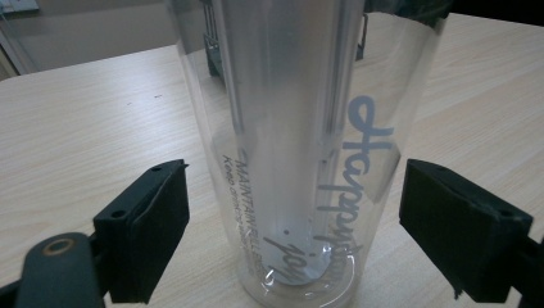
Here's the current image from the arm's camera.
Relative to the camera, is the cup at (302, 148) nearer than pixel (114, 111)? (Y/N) Y
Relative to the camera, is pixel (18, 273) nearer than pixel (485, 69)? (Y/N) Y
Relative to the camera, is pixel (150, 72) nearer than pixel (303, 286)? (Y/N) N
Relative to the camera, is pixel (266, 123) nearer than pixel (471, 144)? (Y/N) Y
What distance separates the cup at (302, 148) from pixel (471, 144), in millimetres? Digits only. 225
